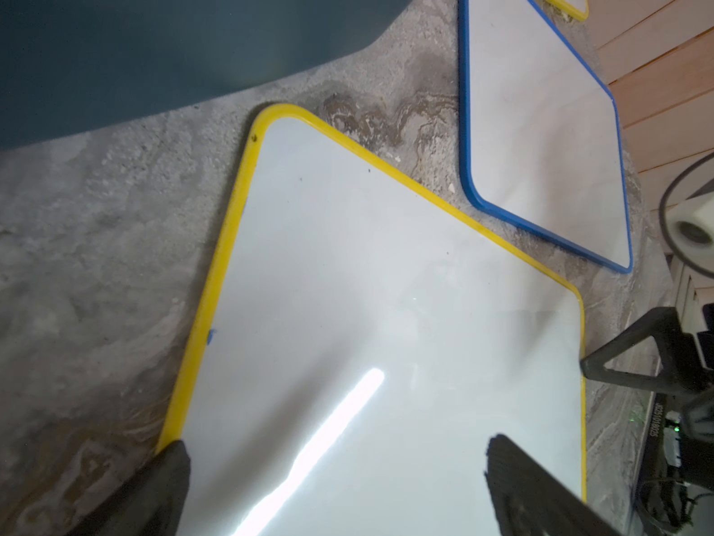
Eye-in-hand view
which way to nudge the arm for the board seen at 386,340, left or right right
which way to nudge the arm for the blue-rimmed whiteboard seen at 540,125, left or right right
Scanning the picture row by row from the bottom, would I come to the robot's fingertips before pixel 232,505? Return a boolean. False
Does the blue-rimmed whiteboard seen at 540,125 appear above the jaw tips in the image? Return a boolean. True
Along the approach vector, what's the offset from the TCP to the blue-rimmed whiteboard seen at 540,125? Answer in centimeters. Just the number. 22.8
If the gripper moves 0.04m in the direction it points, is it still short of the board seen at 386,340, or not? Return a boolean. True
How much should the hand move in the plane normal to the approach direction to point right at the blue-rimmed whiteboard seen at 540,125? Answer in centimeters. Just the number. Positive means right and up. [17.6, 8.0]
